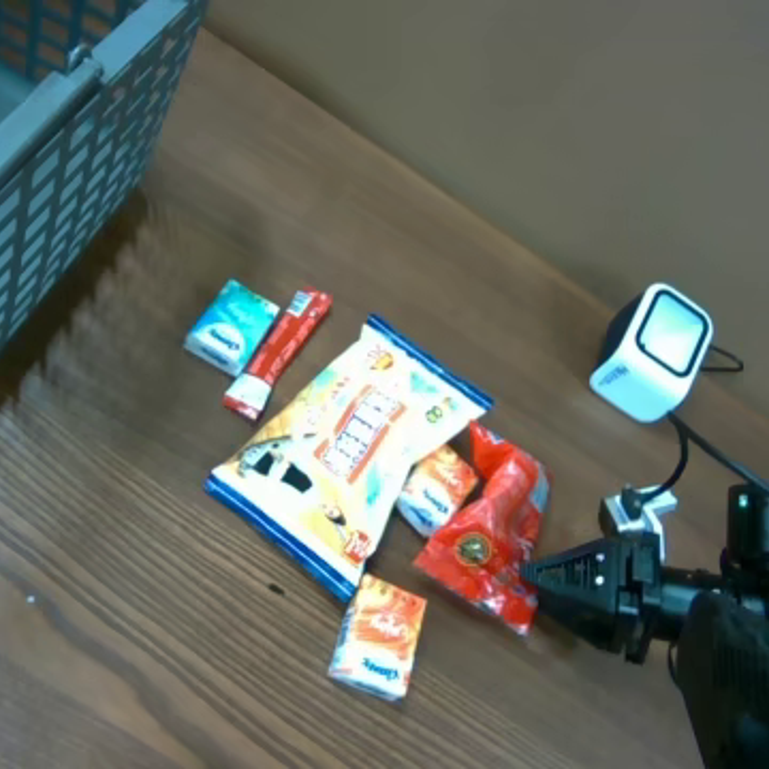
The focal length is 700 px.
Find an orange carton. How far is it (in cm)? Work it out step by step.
Location: (379, 639)
Edges: (365, 690), (395, 588)
Size in the image = √((395 − 365)² + (690 − 588)²) = 106 px
Real size ≈ 7.4 cm
Depth = focal length × real size ÷ size in the image = 700 × 7.4 ÷ 106 = 48.9 cm
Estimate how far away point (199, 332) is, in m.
0.568
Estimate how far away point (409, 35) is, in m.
0.721
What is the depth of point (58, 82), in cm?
29.1
